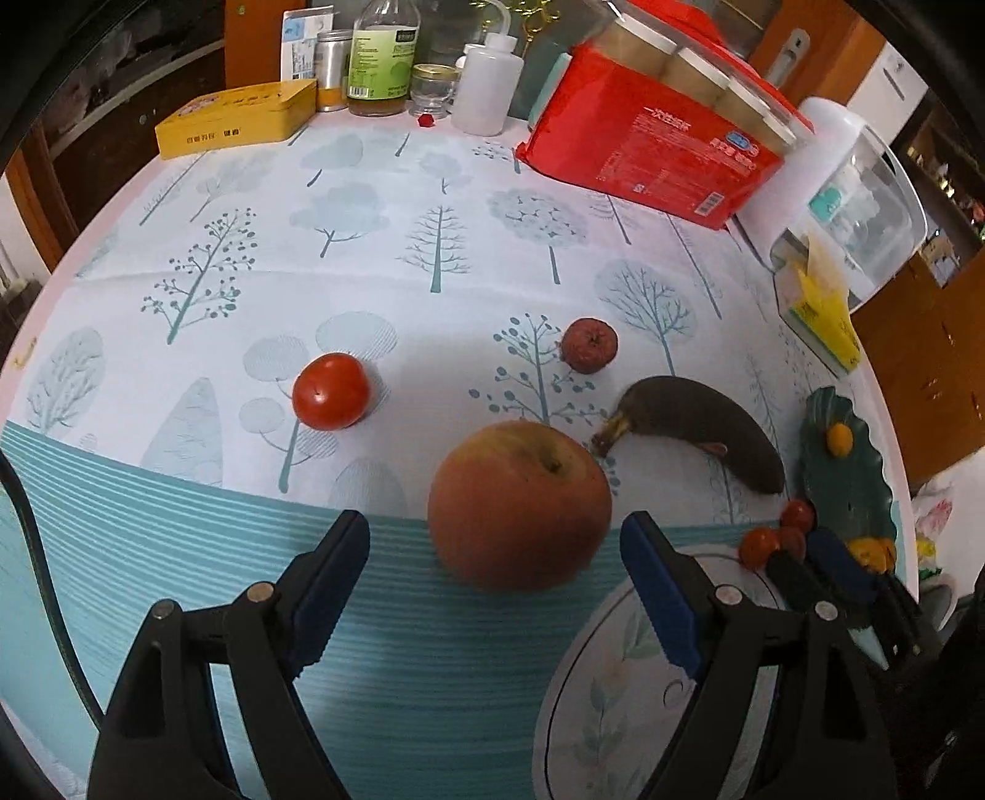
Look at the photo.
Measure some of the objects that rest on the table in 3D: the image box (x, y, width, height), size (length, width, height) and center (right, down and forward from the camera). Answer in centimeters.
1. red apple: [428, 421, 184, 170], [6.0, 5.9, 5.6], [0.6, 4.5, 13.9] cm

